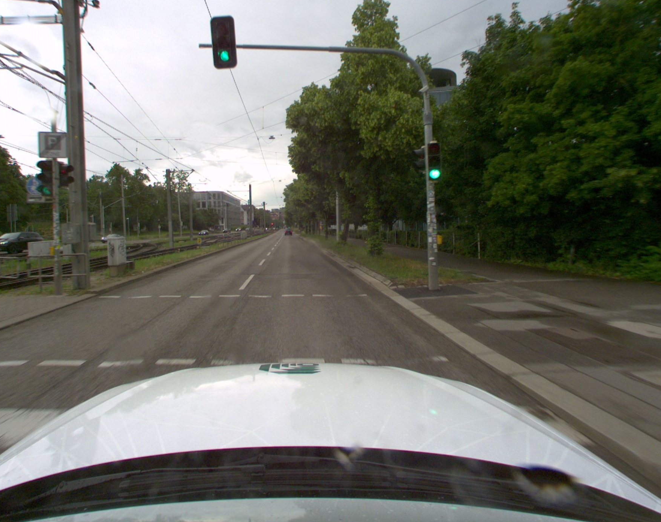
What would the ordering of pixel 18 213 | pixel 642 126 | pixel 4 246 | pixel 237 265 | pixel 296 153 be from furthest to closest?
pixel 18 213, pixel 4 246, pixel 296 153, pixel 237 265, pixel 642 126

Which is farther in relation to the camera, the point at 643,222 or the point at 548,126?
the point at 548,126

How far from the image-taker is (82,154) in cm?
843

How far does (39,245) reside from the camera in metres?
19.9

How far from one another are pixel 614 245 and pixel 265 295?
8.98 m

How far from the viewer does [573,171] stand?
10.1 meters

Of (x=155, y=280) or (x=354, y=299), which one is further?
(x=155, y=280)

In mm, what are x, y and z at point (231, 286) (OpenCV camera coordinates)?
(-2625, 656, 9372)

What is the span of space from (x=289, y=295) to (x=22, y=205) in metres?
52.1

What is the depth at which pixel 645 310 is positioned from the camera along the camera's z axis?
6.37 m

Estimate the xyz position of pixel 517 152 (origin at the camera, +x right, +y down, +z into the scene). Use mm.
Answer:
(5700, -3377, 11907)

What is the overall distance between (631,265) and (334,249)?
1447 centimetres

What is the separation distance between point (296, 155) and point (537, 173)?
976cm

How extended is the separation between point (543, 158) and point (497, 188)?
1343mm

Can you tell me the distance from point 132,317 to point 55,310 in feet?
6.26

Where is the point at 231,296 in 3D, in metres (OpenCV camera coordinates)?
(-2.24, 0.78, 8.00)

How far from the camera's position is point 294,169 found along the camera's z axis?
17.3 m

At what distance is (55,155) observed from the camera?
7451 millimetres

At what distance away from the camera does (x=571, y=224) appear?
12.0 meters

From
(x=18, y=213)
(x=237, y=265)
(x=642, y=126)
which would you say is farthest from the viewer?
(x=18, y=213)

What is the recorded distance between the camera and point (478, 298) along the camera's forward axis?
7.63 m

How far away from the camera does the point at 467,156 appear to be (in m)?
16.1
